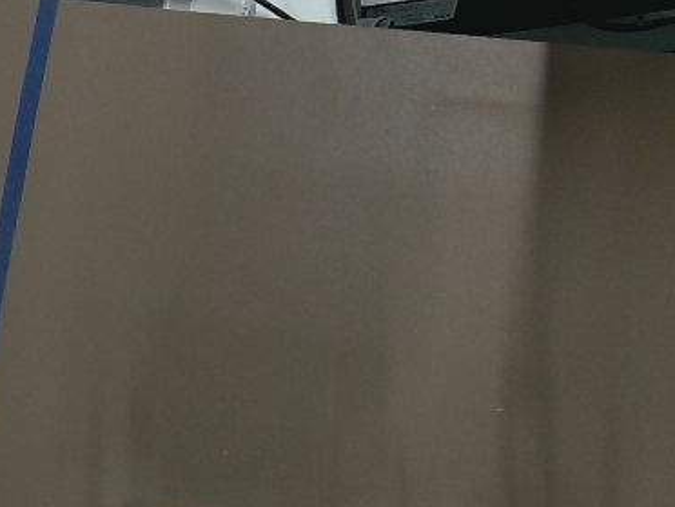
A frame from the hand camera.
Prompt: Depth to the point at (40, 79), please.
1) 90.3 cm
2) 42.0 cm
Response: 2

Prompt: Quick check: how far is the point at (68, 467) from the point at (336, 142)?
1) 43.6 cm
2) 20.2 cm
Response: 2

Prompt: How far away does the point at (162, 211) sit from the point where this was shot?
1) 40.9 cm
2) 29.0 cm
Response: 1

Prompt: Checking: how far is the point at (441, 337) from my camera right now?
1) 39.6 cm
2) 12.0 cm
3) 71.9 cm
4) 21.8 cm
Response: 1

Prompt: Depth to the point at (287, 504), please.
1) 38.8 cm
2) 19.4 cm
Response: 1

